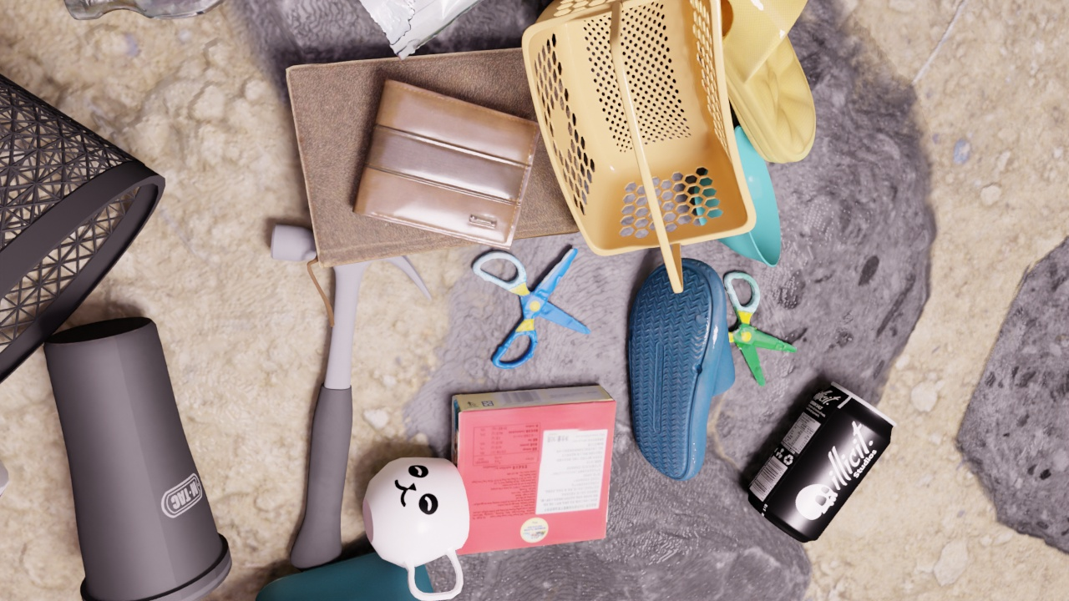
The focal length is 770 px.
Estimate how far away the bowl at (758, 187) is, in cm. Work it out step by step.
Opposite edges: (741, 127), (726, 245)
Physical size parallel to the image plane ≈ 10.2 cm
Size in the image = √((741 - 726)² + (245 - 127)²) = 119 px
Distance from the camera = focal length · physical size / size in the image = 770 · 10.2 / 119 = 66.0 cm
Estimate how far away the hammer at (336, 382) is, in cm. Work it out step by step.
Opposite edges: (301, 226), (321, 564)
Physical size parallel to the image plane ≈ 28.3 cm
Size in the image = √((321 - 301)² + (564 - 226)²) = 339 px
Distance from the camera = focal length · physical size / size in the image = 770 · 28.3 / 339 = 64.3 cm
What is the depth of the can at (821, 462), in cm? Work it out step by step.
Opposite edges: (864, 401), (773, 524)
Physical size parallel to the image plane ≈ 15.1 cm
Size in the image = √((864 - 773)² + (524 - 401)²) = 153 px
Distance from the camera = focal length · physical size / size in the image = 770 · 15.1 / 153 = 76.0 cm
